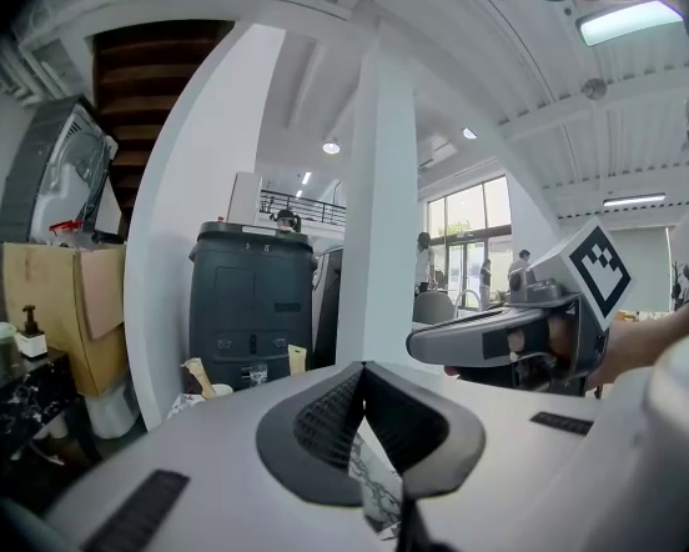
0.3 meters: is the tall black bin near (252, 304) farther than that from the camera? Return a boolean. True
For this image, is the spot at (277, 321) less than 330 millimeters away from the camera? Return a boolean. False
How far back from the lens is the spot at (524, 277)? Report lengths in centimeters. 13.1 centimeters.
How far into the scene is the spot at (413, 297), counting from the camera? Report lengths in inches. 26.4 inches.
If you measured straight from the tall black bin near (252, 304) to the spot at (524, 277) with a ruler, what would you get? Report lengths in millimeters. 823 millimeters.
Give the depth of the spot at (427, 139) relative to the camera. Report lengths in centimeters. 435.5 centimeters.
